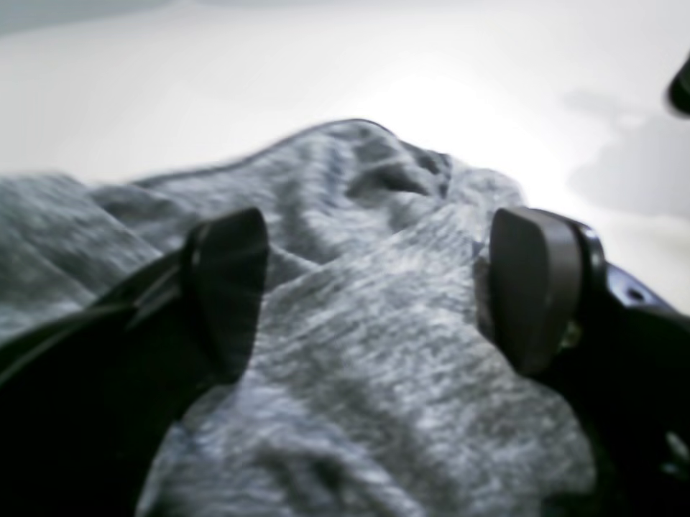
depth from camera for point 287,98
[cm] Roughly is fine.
Approx. 22 cm.
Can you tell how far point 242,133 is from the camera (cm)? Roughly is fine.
Approx. 20 cm.
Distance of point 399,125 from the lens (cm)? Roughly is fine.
Approx. 21 cm.
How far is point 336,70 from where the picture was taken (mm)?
Approx. 244 mm.
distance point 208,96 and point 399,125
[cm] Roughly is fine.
Approx. 11 cm.
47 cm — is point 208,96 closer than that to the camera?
Yes.
